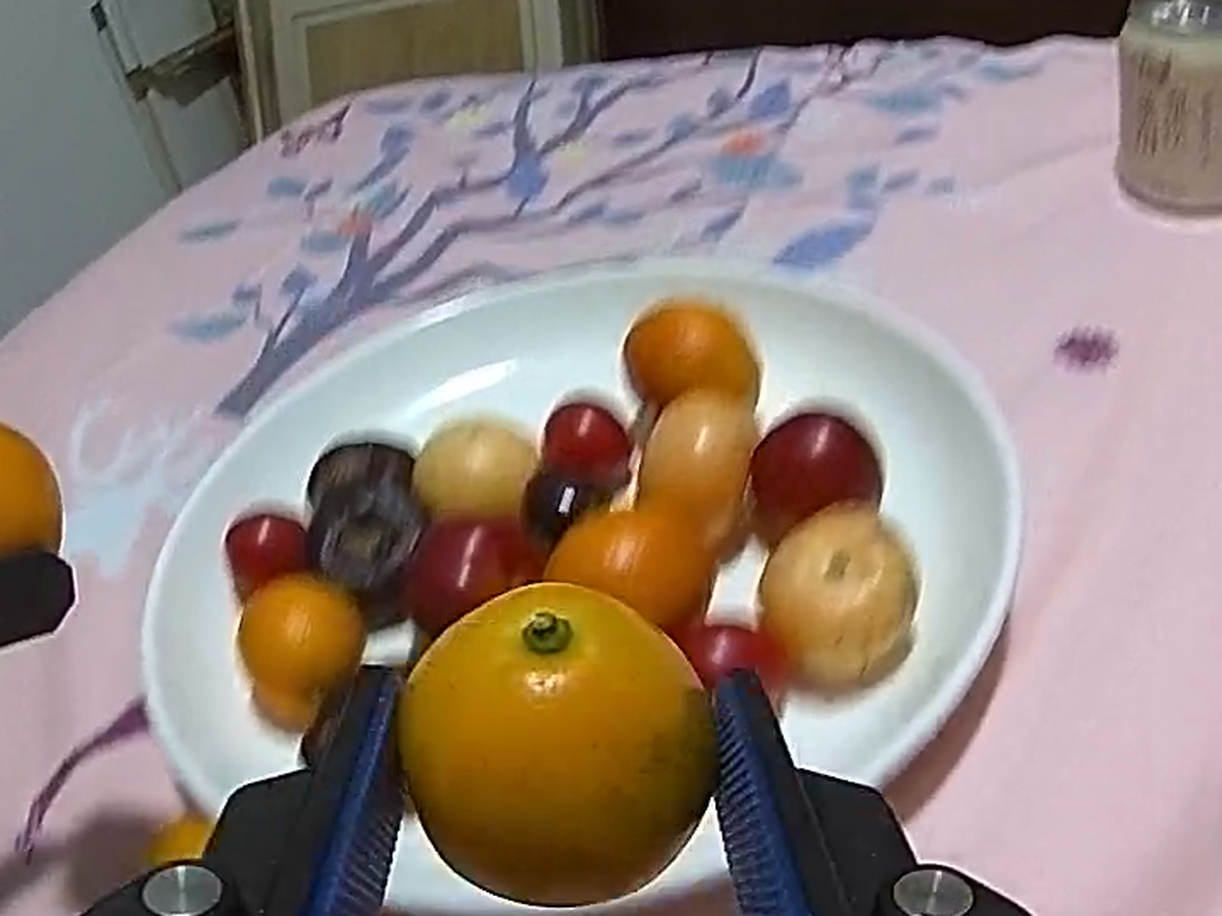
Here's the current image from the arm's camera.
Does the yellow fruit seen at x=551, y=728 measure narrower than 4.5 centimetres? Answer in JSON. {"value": true}
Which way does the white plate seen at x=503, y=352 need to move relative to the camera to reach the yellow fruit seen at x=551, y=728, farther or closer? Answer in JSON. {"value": "closer"}
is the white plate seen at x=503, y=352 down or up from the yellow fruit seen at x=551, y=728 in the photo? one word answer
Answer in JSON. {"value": "up"}
